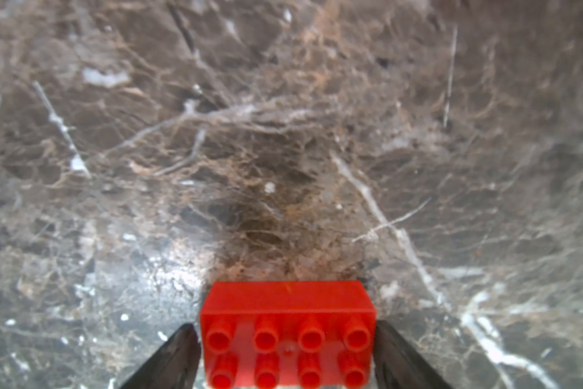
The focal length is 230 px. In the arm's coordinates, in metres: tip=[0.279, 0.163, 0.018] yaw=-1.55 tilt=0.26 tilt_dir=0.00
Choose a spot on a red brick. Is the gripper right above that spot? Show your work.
Red brick: pixel (287, 337)
Spot straight below the gripper: (286, 334)
Gap right in the picture ≈ 0.001 m
Gap up in the picture ≈ 0.007 m
Picture right, in the arm's axes = (cos(yaw), sin(yaw)) = (cos(-1.55), sin(-1.55)) = (0.021, -1.000)
Picture up, in the arm's axes = (-sin(yaw), cos(yaw)) = (1.000, 0.021)
Move = gap right * picture right + gap up * picture up = 0.001 * (0.021, -1.000) + 0.007 * (1.000, 0.021) = (0.007, -0.001) m
Goal = tip + move = (0.279, 0.163) + (0.007, -0.001) = (0.286, 0.162) m
Length of the move = sqrt(0.007^2 + (-0.001)^2) = 0.007 m
Lined up (within 0.02 m)? 0.007 < 0.02, so yes
